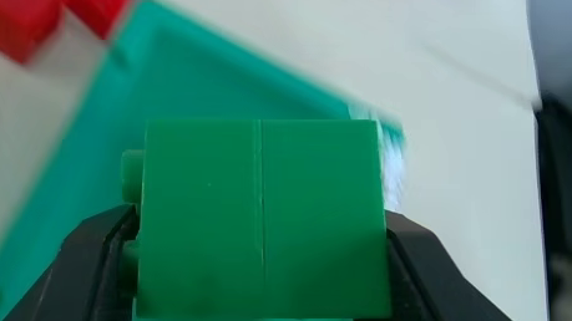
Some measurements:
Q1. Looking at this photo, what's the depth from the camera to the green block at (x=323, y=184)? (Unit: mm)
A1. 83 millimeters

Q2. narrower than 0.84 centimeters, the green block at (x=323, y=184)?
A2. no

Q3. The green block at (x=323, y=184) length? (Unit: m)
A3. 0.033 meters

